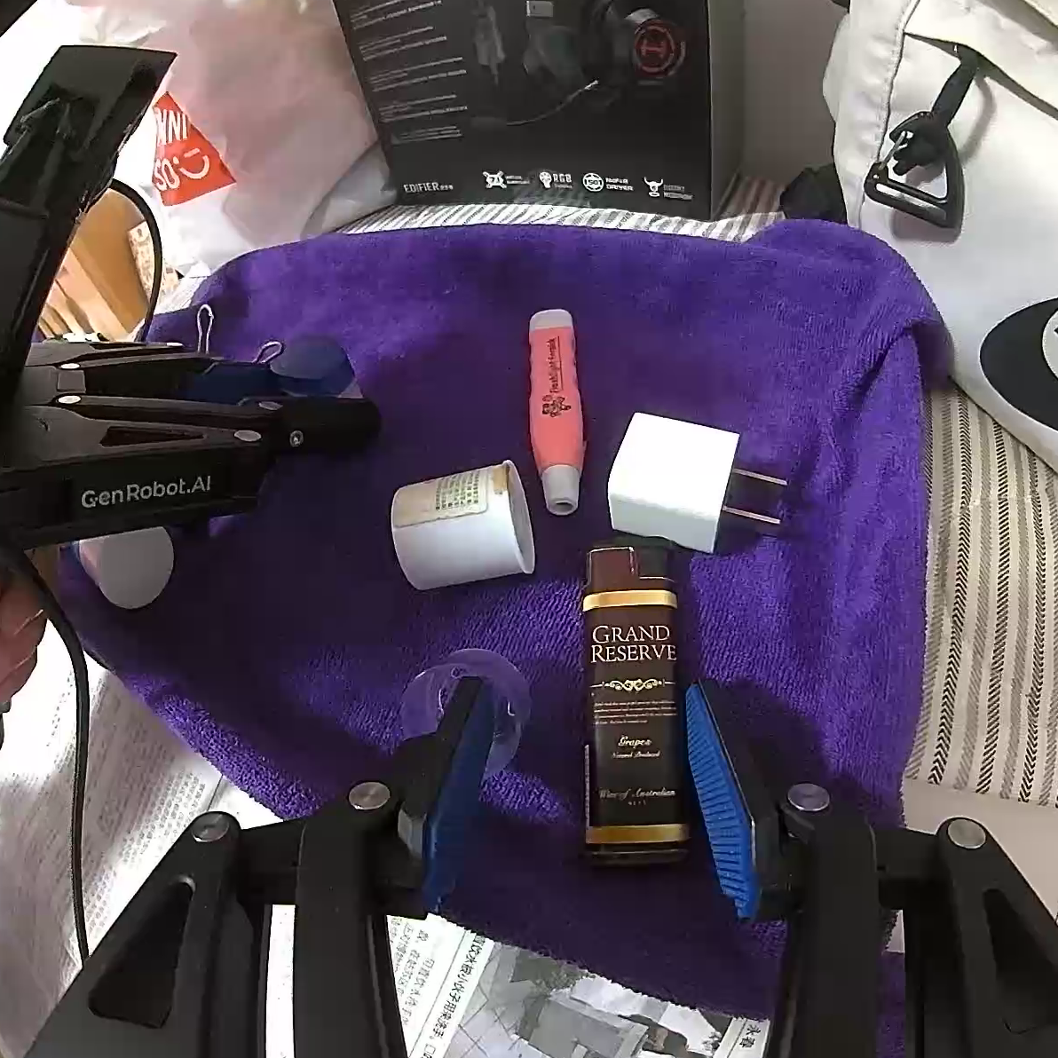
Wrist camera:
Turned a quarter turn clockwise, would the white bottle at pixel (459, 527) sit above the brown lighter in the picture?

yes

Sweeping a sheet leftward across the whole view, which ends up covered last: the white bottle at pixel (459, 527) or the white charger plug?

the white bottle

